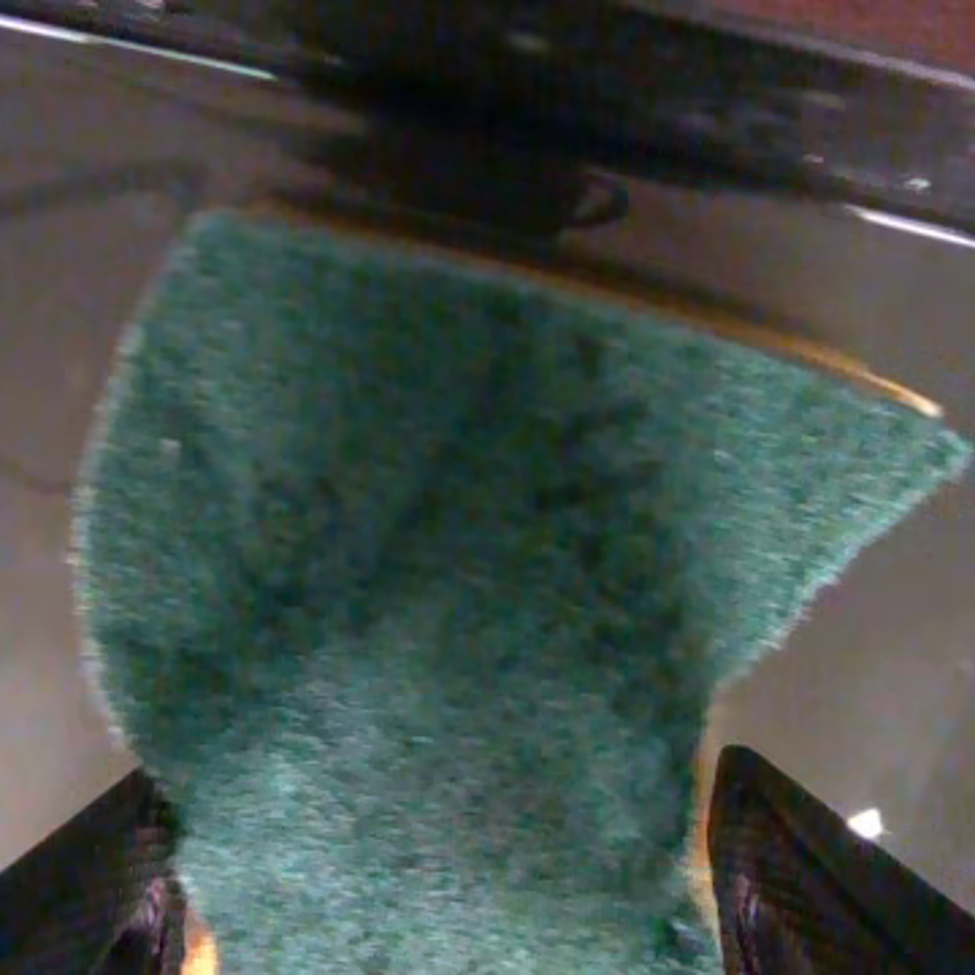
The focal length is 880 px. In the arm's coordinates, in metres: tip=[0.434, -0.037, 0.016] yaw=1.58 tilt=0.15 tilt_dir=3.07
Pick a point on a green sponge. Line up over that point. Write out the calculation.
Green sponge: at (475, 505)
Where the gripper would land: (447, 801)
Gap right in the picture ~ 0.002 m
Gap up in the picture ~ 0.036 m
Picture right, in the arm's axes = (cos(yaw), sin(yaw)) = (cos(1.58), sin(1.58)) = (-0.009, 1.000)
Picture up, in the arm's axes = (-sin(yaw), cos(yaw)) = (-1.000, -0.009)
Move = gap right * picture right + gap up * picture up = 0.002 * (-0.009, 1.000) + 0.036 * (-1.000, -0.009) = (-0.036, 0.002) m
Target = tip + move = (0.434, -0.037) + (-0.036, 0.002) = (0.398, -0.035) m
Length of the move = sqrt((-0.036)**2 + 0.002**2) = 0.036 m
Lined up to begin with (within 0.02 m)? 0.036 >= 0.02, so no
